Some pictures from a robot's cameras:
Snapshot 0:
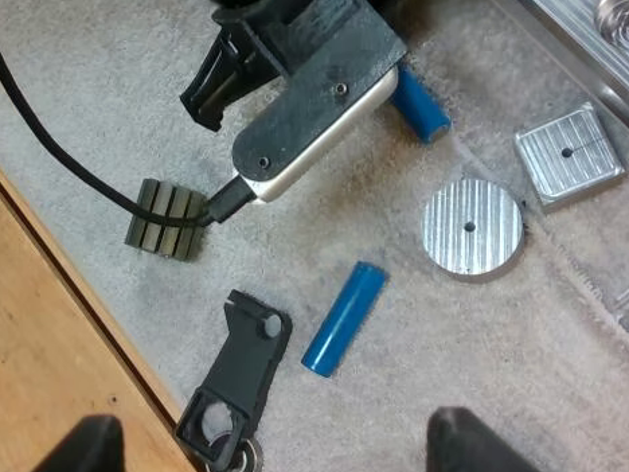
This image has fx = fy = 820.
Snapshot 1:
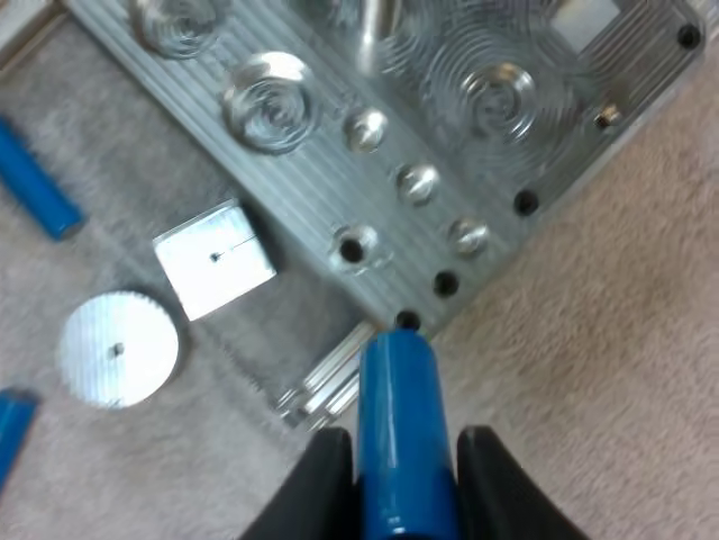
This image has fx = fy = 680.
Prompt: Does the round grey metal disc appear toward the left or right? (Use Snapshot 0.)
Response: Right.

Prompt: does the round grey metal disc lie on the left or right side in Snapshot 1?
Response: Left.

